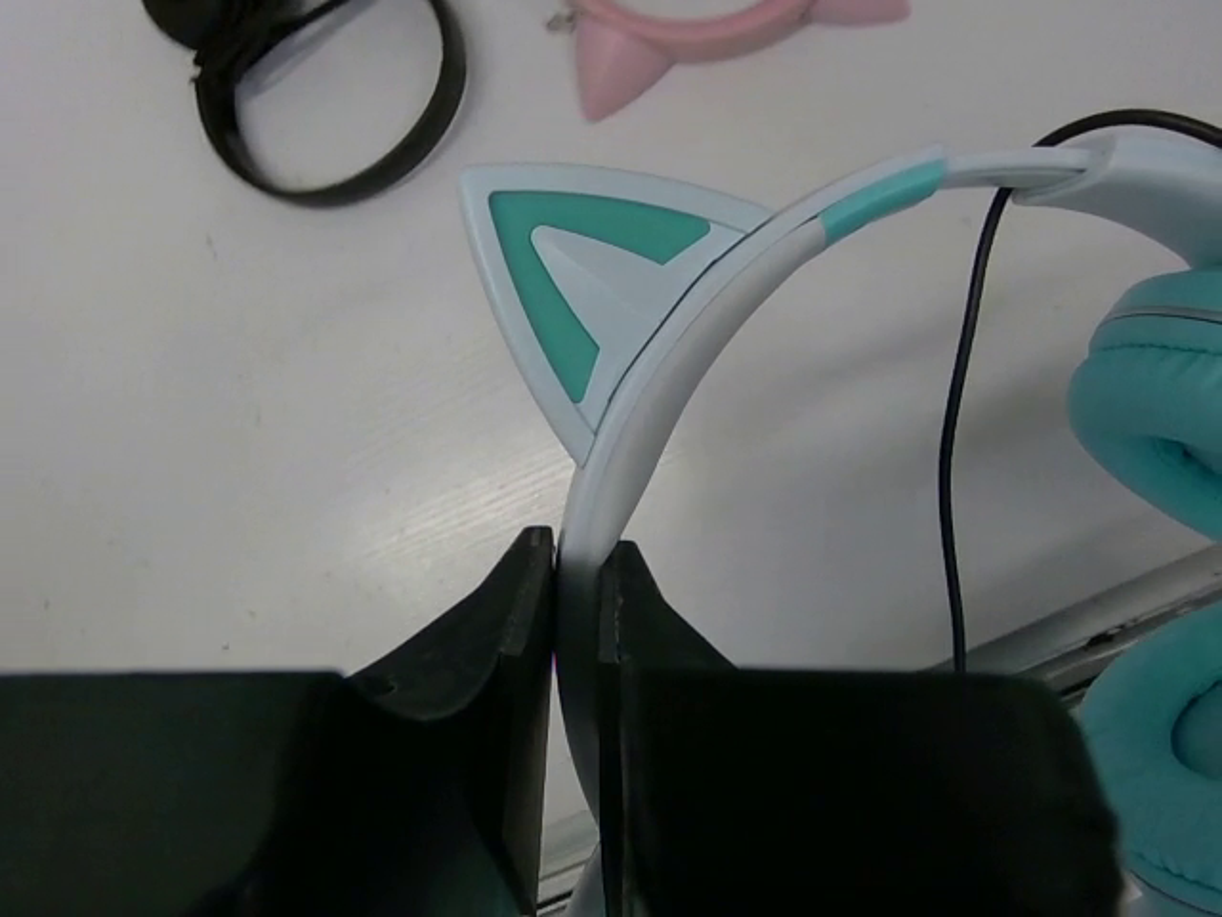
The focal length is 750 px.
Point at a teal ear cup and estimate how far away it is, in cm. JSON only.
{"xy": [1165, 409], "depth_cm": 14.1}
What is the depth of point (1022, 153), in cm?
13.2
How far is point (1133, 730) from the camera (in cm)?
17.0
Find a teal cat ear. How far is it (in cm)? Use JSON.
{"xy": [575, 268], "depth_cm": 12.3}
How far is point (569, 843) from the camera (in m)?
0.40
